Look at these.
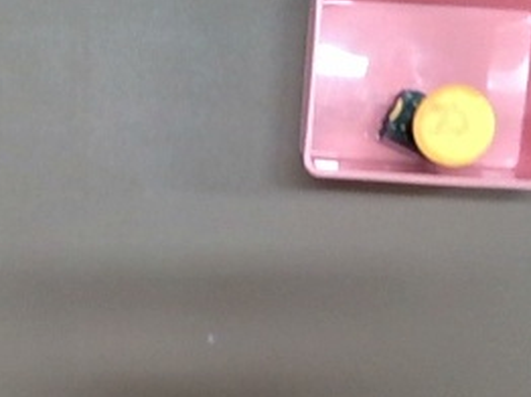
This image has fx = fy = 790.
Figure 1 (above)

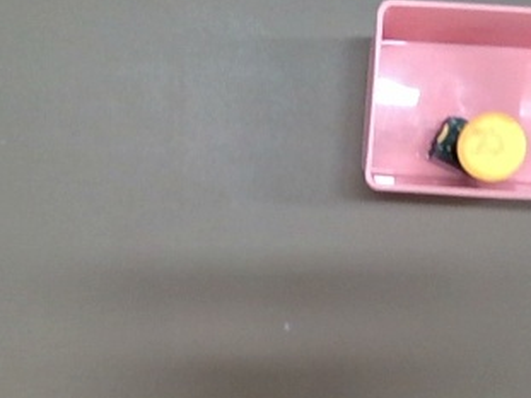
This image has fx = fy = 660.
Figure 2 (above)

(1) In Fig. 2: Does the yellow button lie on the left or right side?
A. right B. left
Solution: A. right
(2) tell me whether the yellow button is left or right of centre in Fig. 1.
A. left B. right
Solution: B. right
